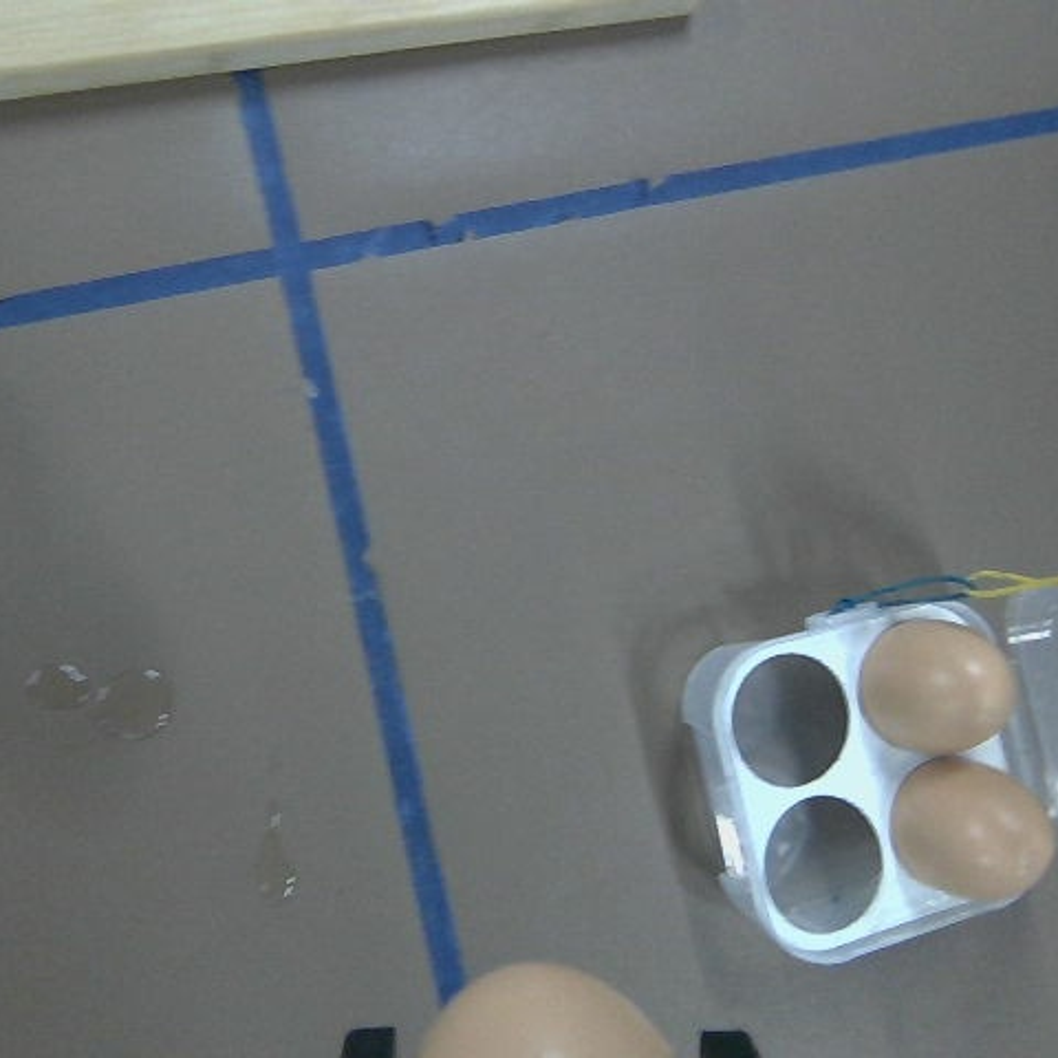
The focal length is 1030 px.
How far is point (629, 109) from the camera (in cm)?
37.4
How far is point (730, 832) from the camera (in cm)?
33.2
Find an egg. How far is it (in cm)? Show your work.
Position in the image: (973, 836)
Edges: (953, 891), (993, 770)
Size in the image = sqrt((993 - 953)^2 + (891 - 770)^2) = 127 px
True size: about 4.1 cm
Distance from the camera = focal length * true size / size in the image = 1030 * 4.1 / 127 = 33.3 cm
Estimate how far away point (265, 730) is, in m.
0.330
